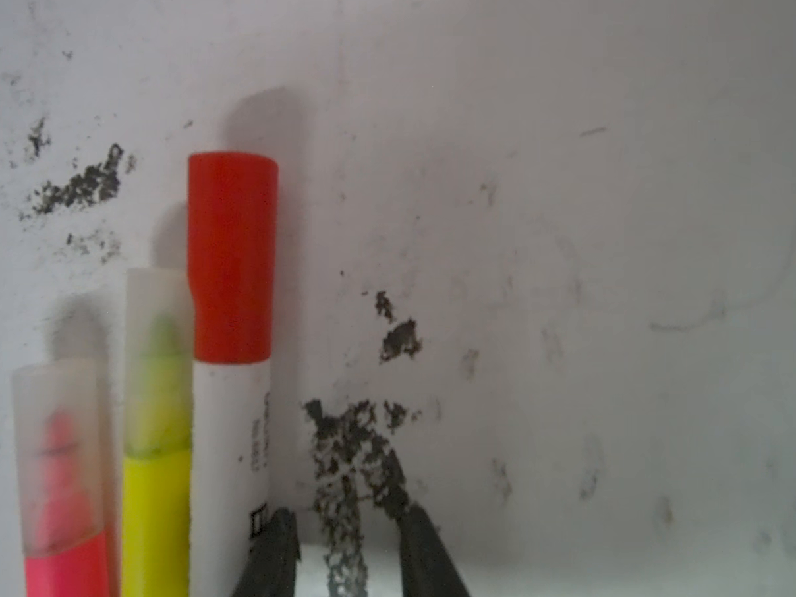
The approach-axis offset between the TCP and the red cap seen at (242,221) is nineteen millimetres.
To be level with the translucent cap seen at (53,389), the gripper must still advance sixteen millimetres.
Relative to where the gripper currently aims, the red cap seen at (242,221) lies nineteen millimetres left and fifty-eight millimetres up.
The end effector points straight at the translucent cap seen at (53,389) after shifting sixty-four millimetres left and twenty-two millimetres up.
